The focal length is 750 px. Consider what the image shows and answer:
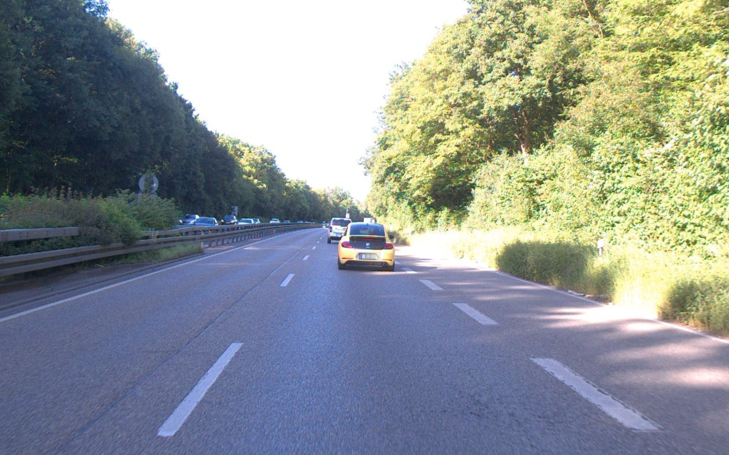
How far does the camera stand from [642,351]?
9.34 meters

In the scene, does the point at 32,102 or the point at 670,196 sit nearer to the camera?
the point at 670,196

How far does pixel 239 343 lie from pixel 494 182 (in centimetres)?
4226

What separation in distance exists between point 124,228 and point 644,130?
15.9 meters

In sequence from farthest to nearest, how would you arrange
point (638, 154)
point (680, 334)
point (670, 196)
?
point (638, 154) > point (670, 196) > point (680, 334)

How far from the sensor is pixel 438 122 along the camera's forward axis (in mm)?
52015

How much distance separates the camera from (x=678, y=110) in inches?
1037

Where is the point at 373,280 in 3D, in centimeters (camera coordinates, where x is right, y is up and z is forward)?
(23, -130, 1939)

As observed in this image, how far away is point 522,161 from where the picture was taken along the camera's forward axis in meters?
50.7

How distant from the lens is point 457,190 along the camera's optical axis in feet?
205

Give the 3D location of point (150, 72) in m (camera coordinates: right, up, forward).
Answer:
(-20.65, 14.27, 72.10)

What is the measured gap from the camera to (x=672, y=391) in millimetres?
7091

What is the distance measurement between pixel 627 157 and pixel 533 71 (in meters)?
21.8

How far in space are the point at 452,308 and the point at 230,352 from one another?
18.9ft

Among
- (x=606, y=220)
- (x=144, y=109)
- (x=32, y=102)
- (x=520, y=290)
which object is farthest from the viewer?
(x=144, y=109)

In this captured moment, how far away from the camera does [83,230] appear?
16733mm

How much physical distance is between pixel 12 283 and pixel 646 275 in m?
11.9

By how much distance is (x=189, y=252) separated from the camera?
27226 mm

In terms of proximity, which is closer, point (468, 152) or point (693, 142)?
point (693, 142)

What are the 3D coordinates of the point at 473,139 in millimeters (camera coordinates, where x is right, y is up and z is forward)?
(7633, 5843, 52372)

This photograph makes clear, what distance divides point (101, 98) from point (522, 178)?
111ft

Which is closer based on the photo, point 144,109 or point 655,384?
point 655,384

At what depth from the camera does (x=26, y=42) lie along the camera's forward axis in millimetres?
48369
